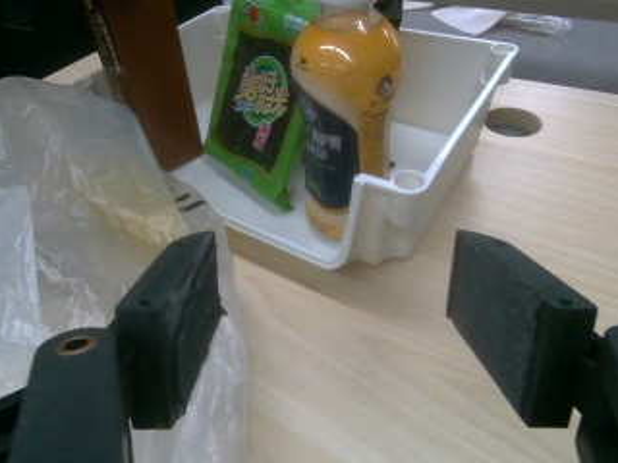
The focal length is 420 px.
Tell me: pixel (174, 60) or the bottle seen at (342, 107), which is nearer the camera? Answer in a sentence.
Of the bottle seen at (342, 107) and pixel (174, 60), the one nearer the lens is the bottle seen at (342, 107).
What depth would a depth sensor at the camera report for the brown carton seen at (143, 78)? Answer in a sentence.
The brown carton seen at (143, 78) is at a depth of 0.303 meters.
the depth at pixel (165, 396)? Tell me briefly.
Pixel (165, 396) sits 0.071 meters from the camera.
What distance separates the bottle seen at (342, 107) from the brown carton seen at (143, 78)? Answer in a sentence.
The distance from the bottle seen at (342, 107) to the brown carton seen at (143, 78) is 0.170 meters.
